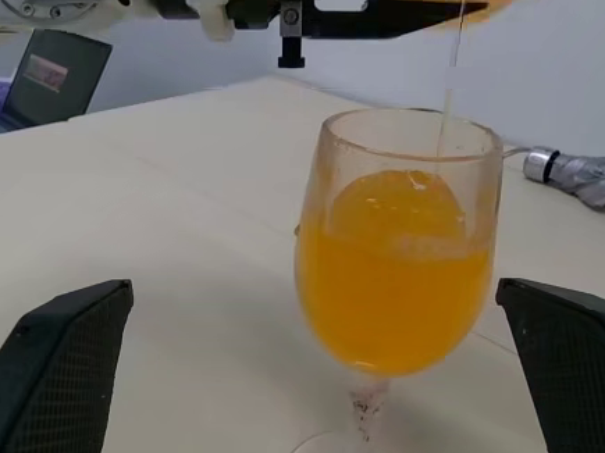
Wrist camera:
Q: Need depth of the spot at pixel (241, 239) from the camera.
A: 0.451 m
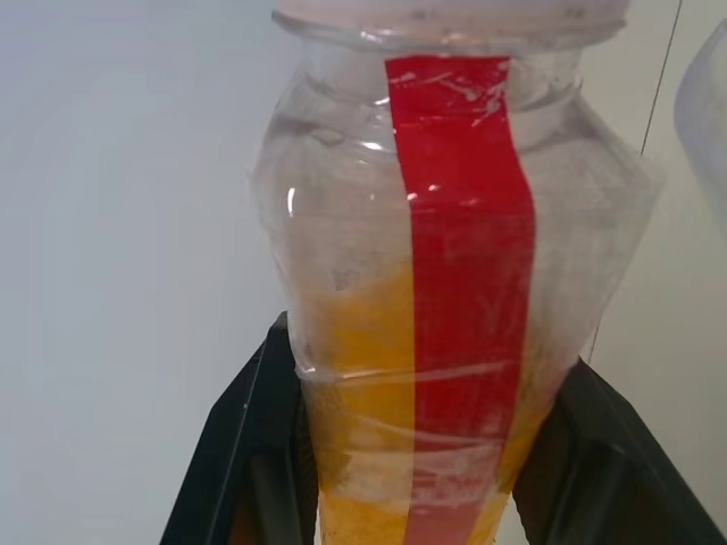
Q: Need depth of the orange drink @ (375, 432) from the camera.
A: 0.063 m
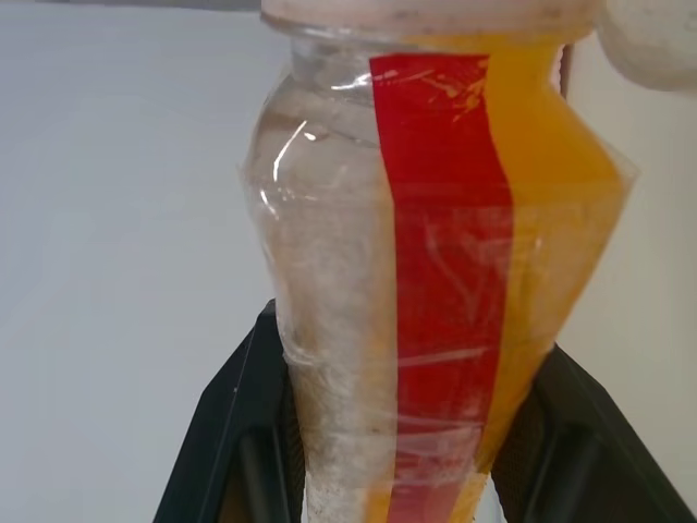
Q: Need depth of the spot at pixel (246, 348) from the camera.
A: 0.069 m
